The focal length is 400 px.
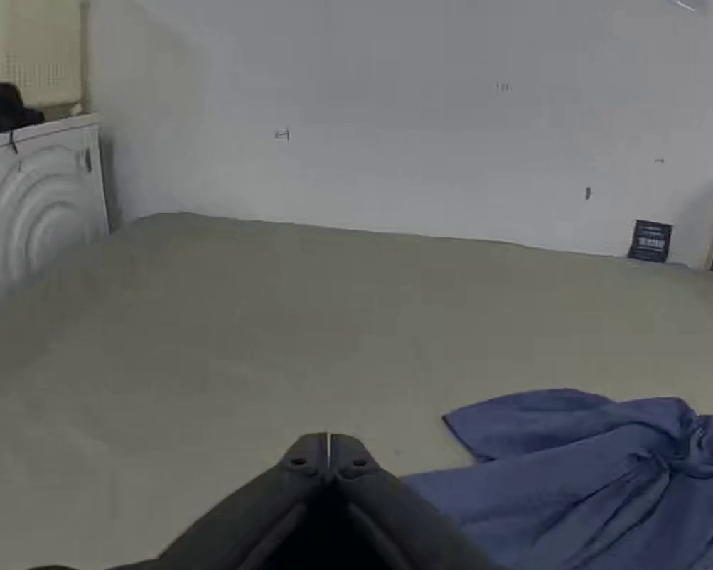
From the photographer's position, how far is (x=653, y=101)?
1.006 metres

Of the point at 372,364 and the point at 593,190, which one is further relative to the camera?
the point at 593,190

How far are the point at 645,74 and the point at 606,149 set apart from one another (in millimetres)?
299

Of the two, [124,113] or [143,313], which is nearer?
[143,313]

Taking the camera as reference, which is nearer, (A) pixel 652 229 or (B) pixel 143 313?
(B) pixel 143 313

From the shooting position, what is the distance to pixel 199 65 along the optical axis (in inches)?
41.90

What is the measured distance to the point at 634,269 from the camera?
109.8 centimetres

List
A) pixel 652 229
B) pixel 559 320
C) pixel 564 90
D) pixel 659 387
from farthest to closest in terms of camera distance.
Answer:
1. pixel 652 229
2. pixel 564 90
3. pixel 559 320
4. pixel 659 387

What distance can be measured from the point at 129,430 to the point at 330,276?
53.9 cm

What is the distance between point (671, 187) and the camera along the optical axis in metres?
1.118

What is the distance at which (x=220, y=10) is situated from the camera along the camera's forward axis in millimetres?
987

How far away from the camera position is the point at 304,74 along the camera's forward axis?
1.070 meters

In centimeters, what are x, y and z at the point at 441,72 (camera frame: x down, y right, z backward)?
(-60.9, 25.3, -104.4)

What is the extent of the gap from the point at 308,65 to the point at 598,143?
0.932 metres

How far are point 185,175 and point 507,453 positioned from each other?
1216 millimetres

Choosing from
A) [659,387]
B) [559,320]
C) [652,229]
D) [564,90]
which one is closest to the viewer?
[659,387]

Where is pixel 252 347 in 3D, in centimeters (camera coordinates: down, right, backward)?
(9.7, -15.9, -60.5)

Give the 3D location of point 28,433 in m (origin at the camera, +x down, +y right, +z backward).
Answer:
(0.194, -0.409, -0.375)

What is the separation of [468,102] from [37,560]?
131.6 cm

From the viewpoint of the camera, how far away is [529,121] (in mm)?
1084

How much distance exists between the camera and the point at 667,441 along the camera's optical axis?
39.2 centimetres

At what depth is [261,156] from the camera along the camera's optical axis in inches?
46.54

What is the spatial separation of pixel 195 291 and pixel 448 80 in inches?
35.21
